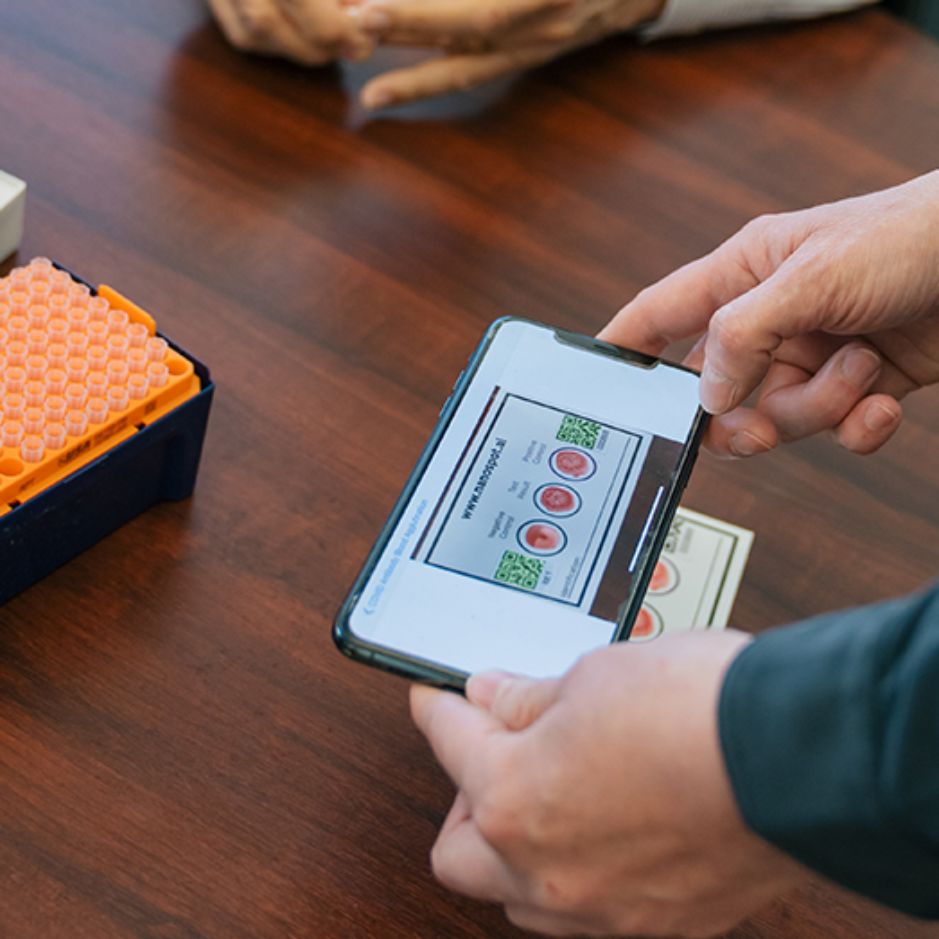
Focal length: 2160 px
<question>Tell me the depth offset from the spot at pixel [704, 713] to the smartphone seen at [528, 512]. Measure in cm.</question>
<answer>around 16.2 centimetres</answer>
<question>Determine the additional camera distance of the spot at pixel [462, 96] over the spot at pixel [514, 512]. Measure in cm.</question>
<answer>around 30.8 centimetres</answer>
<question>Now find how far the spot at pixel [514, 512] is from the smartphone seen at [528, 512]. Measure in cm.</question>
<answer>around 0.6 centimetres</answer>
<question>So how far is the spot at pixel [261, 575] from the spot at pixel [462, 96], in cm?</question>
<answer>around 35.7 centimetres</answer>
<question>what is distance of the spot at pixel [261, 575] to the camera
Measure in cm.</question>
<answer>around 79.5 centimetres</answer>
